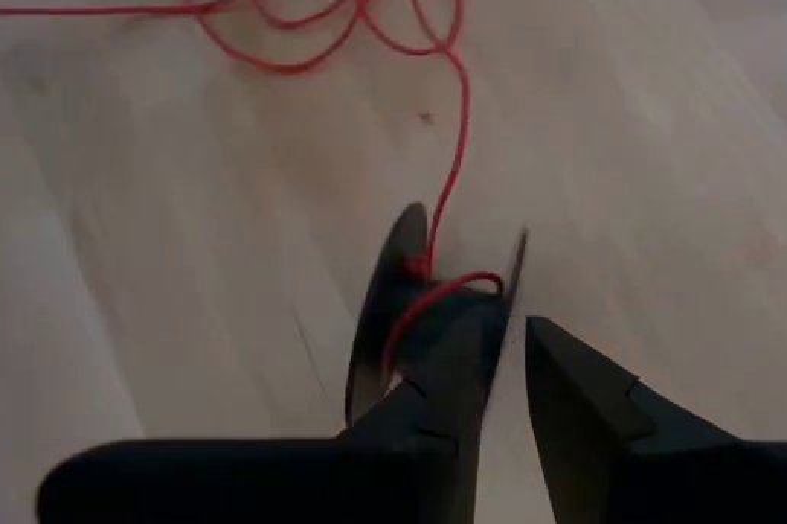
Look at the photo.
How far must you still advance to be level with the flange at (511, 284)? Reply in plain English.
The along-axis distance from the fingertips to the flange at (511, 284) works out to 6.2 cm.

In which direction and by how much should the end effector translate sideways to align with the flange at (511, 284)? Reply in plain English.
Relative to the jaws, the side-to-side position of the flange at (511, 284) is 0.9 cm to the right.

